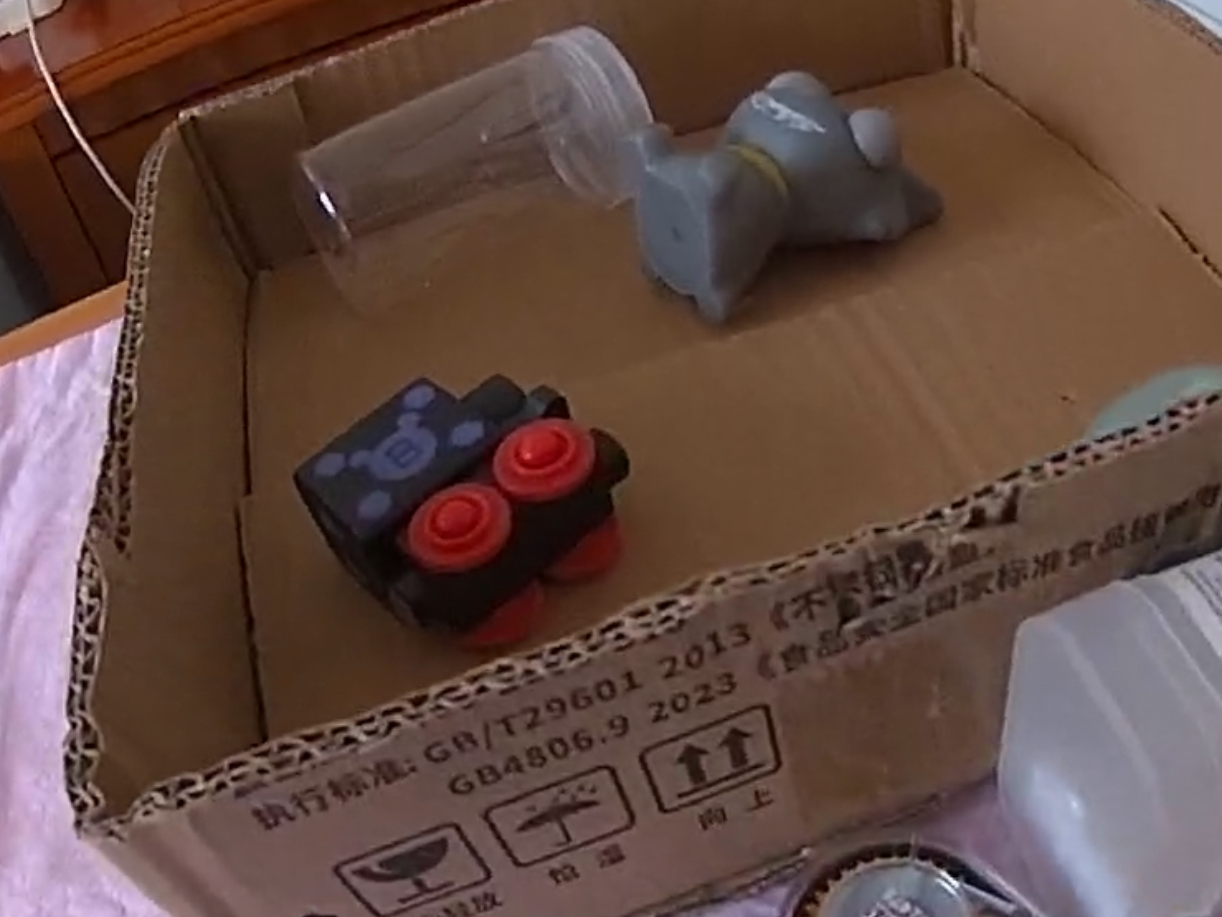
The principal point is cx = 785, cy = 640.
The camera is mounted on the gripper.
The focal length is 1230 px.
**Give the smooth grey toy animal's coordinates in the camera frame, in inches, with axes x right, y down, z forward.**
0.2, -4.0, 11.2

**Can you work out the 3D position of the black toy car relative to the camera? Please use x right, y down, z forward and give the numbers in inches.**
-2.1, -1.0, 8.7

